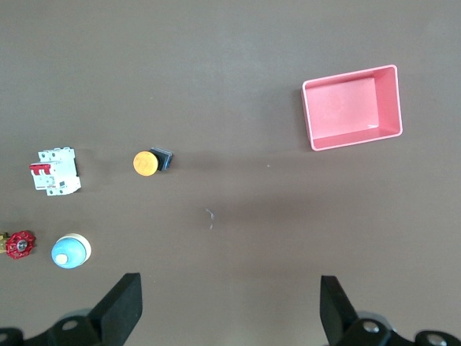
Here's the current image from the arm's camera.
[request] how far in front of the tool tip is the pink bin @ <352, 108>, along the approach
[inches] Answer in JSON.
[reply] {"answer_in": 15.2}
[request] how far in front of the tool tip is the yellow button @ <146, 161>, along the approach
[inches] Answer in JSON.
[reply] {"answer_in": 12.5}
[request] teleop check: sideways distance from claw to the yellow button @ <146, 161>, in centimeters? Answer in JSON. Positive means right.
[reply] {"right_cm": -15.4}
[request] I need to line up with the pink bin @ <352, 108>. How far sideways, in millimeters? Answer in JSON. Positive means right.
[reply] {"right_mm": 188}
